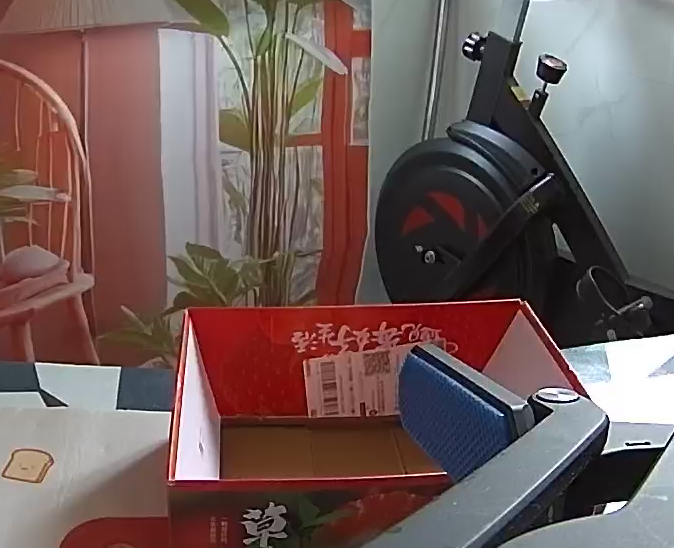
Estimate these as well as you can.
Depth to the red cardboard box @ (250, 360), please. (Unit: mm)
Approximately 663 millimetres

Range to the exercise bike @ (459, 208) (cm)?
Approximately 147.1 centimetres

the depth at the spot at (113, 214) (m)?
Approximately 1.025 metres

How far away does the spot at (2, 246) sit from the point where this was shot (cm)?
Approximately 93.5 centimetres

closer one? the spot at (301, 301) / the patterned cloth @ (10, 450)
The patterned cloth @ (10, 450)

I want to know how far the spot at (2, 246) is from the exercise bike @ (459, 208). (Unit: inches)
Approximately 34.6 inches

